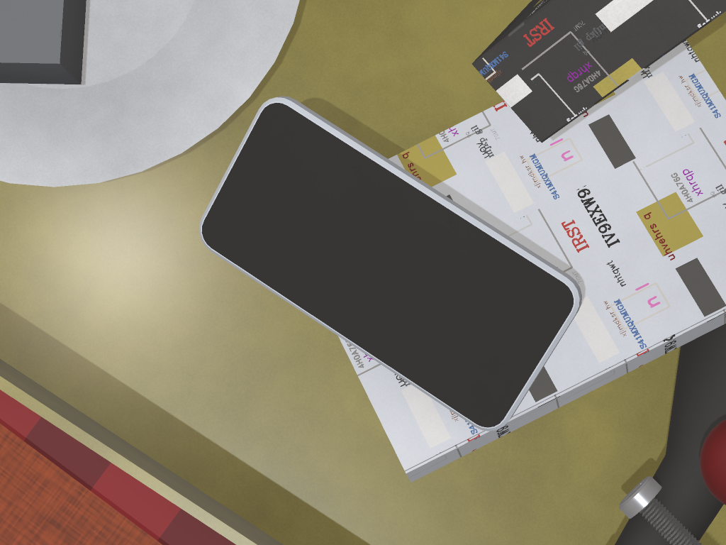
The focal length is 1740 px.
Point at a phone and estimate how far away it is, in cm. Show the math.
Location: (388, 263)
Opposite edges: (230, 164), (544, 364)
Span in pixels = sqrt((544 - 230)^2 + (364 - 164)^2) = 372 px
Actual span ≈ 15.2 cm
Depth = focal length * actual span / span in pixels = 1740 * 15.2 / 372 = 71.1 cm
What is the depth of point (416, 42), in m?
0.809
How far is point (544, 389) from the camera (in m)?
0.710
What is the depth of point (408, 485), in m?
0.785
